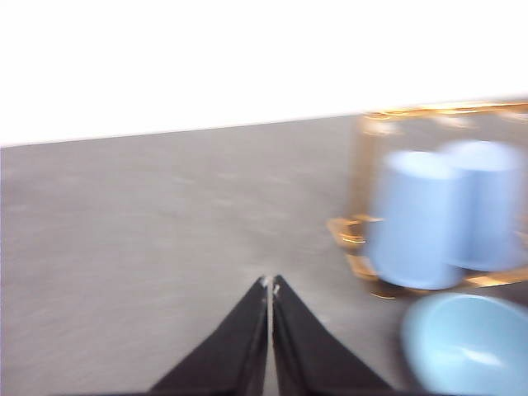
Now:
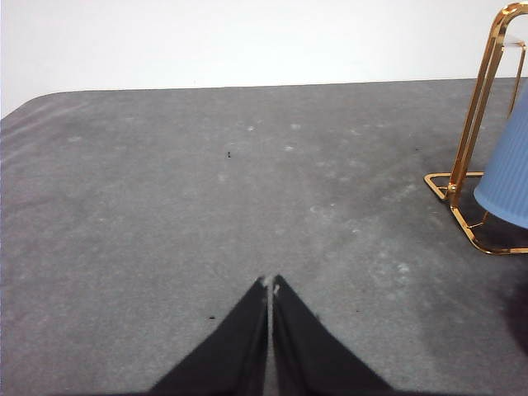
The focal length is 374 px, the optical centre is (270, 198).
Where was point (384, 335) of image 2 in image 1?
hidden
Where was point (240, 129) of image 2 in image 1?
[177, 184]
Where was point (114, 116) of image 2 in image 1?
[52, 177]
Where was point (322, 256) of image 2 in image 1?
hidden
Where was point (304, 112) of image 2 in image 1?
[234, 159]
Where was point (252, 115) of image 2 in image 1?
[187, 165]
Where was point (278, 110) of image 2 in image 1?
[211, 157]
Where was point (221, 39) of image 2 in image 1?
[151, 90]
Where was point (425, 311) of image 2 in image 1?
hidden
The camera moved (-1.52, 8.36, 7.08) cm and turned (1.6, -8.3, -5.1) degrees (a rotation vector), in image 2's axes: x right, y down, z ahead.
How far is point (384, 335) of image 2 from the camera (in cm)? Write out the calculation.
In image 1: hidden, so can't triangulate
Estimated depth ≈ 24.6 cm
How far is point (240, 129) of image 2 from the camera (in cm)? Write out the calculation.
In image 1: (177, 184)
Lens distortion: small
Without the rotation = (177, 184) rotated by (-1.6, 8.3, 5.1) degrees = (234, 189)
Parallax in y = 189 - 129 = 60 px
Pixels from centre = 189 - 198 = -9 px
Depth = (focal length * move down - pixels from centre * move ahead) / parallax = (374 * 8.36 - (-9) * 7.08) / 60 = (3126.64 - (-63.72)) / 60 = 3190.36 / 60 = 53.2 cm
